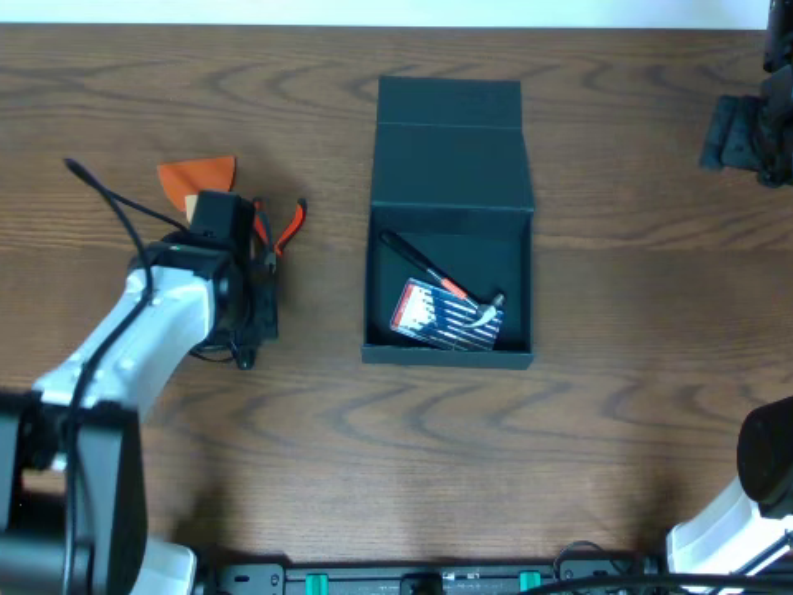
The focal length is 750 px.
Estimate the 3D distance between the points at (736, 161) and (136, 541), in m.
0.588
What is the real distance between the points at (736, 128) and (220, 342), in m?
0.548
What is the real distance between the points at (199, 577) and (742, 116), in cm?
65.3
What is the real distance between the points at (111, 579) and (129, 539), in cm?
2.8
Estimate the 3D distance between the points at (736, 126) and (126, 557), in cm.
61.3
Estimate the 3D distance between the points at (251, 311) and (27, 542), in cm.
37.7
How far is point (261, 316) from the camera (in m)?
0.806
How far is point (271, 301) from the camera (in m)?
0.810
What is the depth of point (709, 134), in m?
0.716
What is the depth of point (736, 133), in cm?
68.8
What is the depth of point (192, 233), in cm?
69.7
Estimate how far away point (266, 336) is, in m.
0.801
